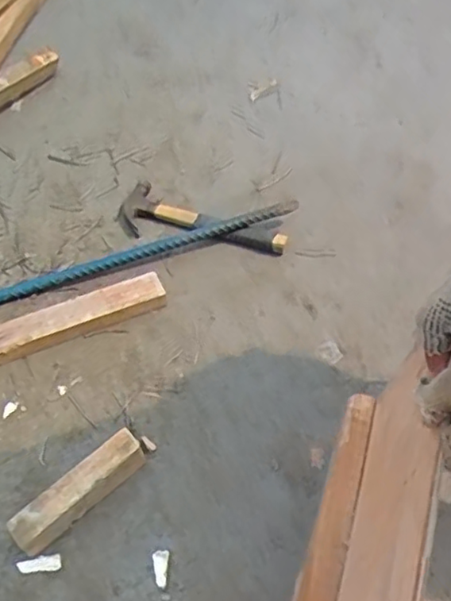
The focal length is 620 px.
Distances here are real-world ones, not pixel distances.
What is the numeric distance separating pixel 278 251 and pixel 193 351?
0.886 feet

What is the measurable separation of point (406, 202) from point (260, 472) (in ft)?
2.144

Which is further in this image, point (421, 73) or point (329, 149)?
point (421, 73)

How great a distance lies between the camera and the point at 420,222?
130.5cm

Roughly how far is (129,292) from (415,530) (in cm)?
72.5

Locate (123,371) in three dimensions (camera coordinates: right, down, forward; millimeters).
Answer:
(-173, 120, 1062)

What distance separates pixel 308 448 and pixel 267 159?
0.658 m

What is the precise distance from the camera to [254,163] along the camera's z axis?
1351 mm

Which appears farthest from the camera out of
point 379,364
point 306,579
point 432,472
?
point 379,364

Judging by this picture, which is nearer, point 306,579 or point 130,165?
point 306,579

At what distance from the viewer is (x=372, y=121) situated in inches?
57.24

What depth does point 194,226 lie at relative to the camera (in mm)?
1204

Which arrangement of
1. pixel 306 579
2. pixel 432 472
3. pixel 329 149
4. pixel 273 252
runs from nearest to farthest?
1. pixel 432 472
2. pixel 306 579
3. pixel 273 252
4. pixel 329 149

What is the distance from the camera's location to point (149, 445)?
3.276 ft

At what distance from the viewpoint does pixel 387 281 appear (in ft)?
3.925

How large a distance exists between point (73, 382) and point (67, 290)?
17.7 cm

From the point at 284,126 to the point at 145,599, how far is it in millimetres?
1023

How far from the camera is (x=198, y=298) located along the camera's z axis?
1125 millimetres

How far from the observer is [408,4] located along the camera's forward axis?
1812mm

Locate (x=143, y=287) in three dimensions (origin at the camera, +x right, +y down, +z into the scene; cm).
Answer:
(-14.7, -2.4, 111.5)

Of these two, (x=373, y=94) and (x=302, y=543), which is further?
(x=373, y=94)

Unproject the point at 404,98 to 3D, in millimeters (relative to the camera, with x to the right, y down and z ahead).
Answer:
(430, -486, 1492)

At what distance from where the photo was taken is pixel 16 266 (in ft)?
3.810
